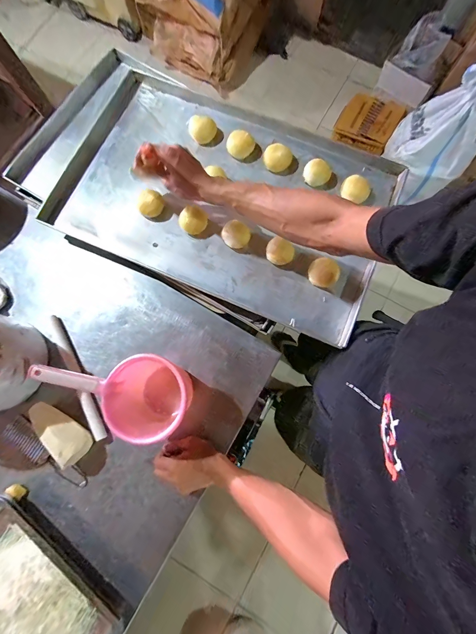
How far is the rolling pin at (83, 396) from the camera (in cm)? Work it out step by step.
Edges: (53, 314), (105, 443)
Real span ≈ 29.3 cm
Apparent span = sqrt((105 - 53)^2 + (443 - 314)^2) = 139 px
Focal length ≈ 280 px
Distance = focal length * real span / apparent span = 280 * 29.3 / 139 = 59.0 cm
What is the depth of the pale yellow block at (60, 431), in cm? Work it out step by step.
Edges: (36, 403), (80, 459)
Real span ≈ 13.9 cm
Apparent span = sqrt((80 - 36)^2 + (459 - 403)^2) = 71 px
Distance = focal length * real span / apparent span = 280 * 13.9 / 71 = 54.8 cm
